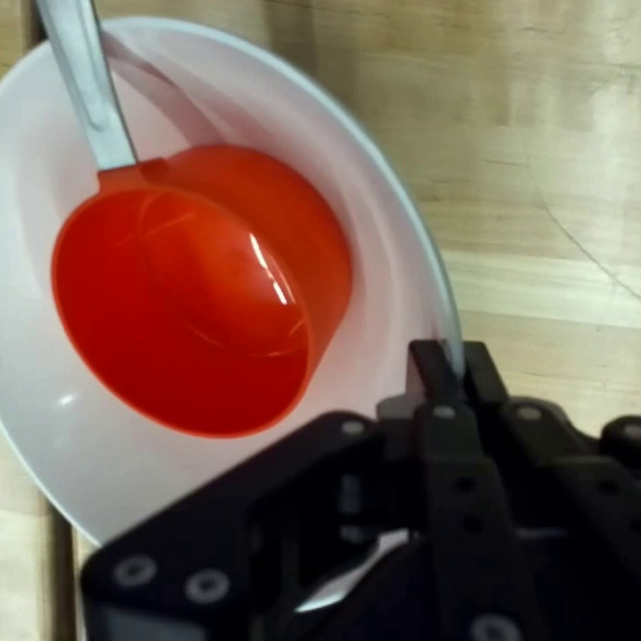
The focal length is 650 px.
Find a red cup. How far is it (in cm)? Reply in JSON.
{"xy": [202, 259], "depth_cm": 23.6}
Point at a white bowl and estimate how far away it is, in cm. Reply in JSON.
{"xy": [115, 466], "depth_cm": 24.8}
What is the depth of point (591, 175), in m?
0.268
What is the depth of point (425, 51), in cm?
26.3
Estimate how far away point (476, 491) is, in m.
0.096
